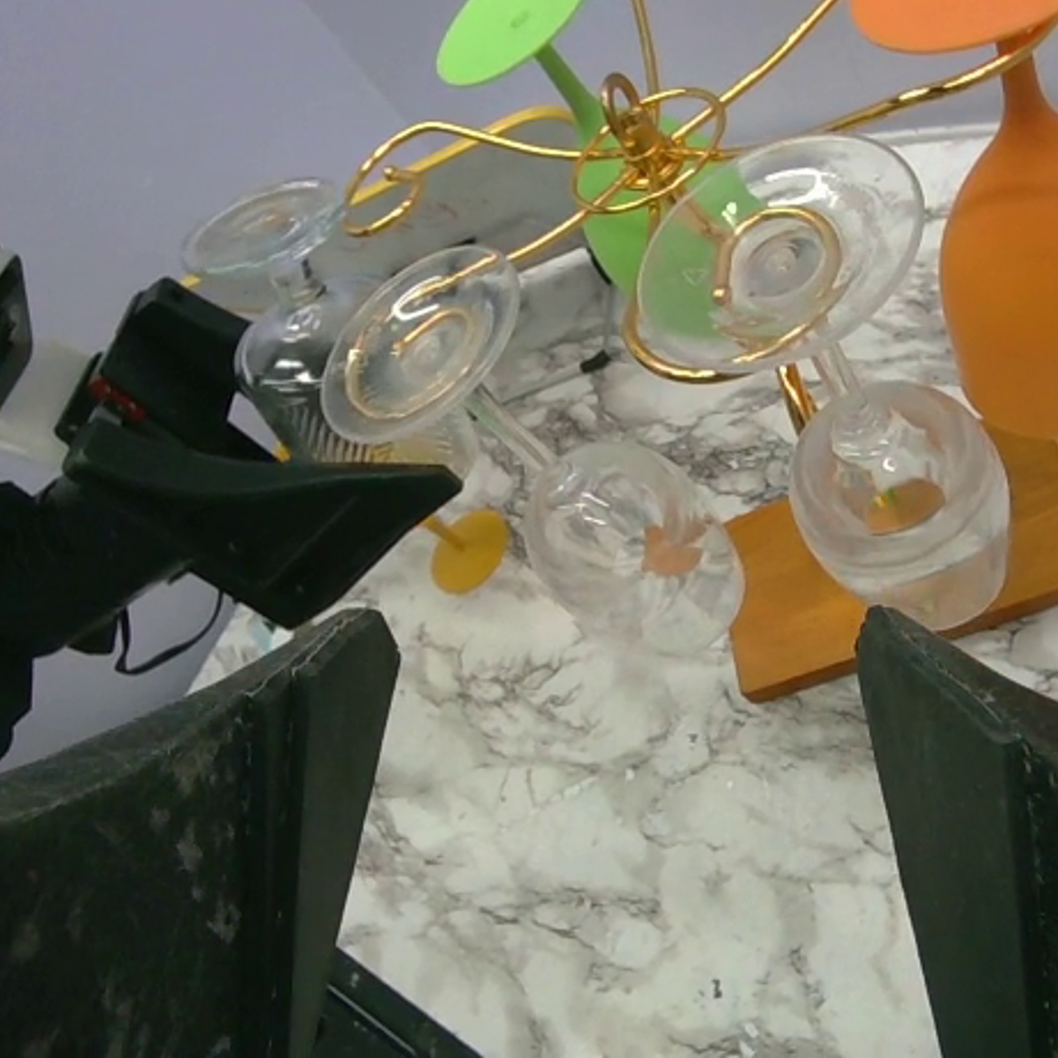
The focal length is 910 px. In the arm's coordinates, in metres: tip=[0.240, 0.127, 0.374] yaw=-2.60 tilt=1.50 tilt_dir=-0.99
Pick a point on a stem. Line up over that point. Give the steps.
Stem: pixel (488, 419)
Going straight down, the gripper lands at: (1017, 958)
Offset right in the picture ≈ -0.074 m
Offset up in the picture ≈ 0.112 m
Picture right, in the arm's axes = (cos(yaw), sin(yaw)) = (cos(-2.60), sin(-2.60)) = (-0.857, -0.516)
Picture up, in the arm's axes = (-sin(yaw), cos(yaw)) = (0.516, -0.857)
Move = offset right · picture right + offset up · picture up = -0.074 · (-0.857, -0.516) + 0.112 · (0.516, -0.857) = (0.121, -0.058) m
Target = tip + move = (0.240, 0.127) + (0.121, -0.058) = (0.361, 0.069) m
Distance to move = √(0.121² + (-0.058)²) = 0.134 m
Lined up to begin with (within 0.02 m)? 0.134 ≥ 0.02, so no
